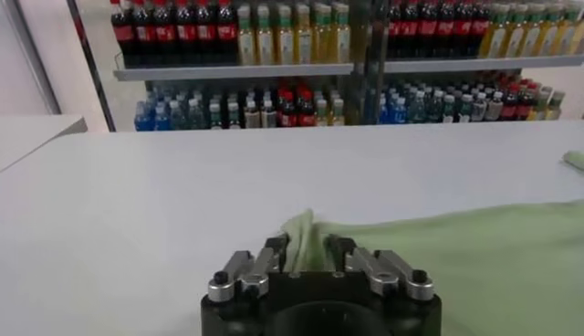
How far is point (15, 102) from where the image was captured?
1649 mm

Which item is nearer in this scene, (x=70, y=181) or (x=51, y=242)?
(x=51, y=242)

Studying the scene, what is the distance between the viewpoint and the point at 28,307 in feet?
0.543

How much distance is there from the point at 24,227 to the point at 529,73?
1656 mm

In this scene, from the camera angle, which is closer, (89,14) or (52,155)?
(52,155)

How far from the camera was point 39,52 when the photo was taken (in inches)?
65.05

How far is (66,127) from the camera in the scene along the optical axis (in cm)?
34.8

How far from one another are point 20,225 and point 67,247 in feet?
0.168

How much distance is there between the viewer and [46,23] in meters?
1.605

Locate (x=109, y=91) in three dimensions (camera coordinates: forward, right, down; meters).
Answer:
(1.075, -0.655, -0.292)

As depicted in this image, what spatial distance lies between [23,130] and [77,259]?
0.254 metres

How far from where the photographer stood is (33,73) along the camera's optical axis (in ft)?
5.433

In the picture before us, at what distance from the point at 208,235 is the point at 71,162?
180 millimetres

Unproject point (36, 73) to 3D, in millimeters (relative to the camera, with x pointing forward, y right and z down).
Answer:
(1659, -1423, -552)

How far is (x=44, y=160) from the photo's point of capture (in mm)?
292

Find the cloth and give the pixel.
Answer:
(474, 264)

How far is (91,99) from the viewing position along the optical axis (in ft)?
6.051

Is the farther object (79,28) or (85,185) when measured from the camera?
(79,28)
